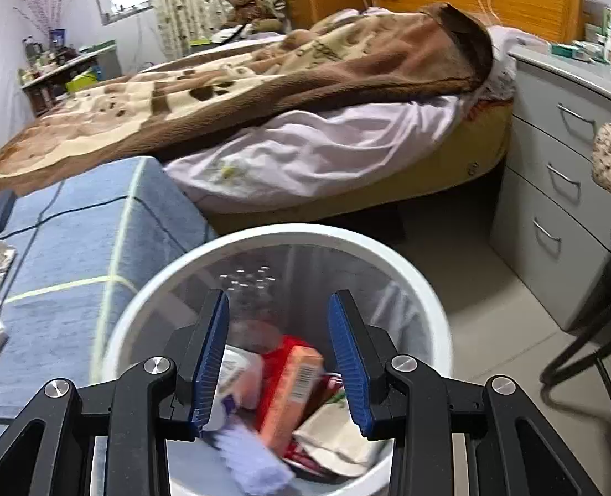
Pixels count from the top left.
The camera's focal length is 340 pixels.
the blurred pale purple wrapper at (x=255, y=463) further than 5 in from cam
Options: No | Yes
Yes
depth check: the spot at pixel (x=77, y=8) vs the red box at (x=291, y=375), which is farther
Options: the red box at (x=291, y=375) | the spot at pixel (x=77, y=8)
the spot at pixel (x=77, y=8)
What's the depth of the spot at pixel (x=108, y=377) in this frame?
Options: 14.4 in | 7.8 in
7.8 in
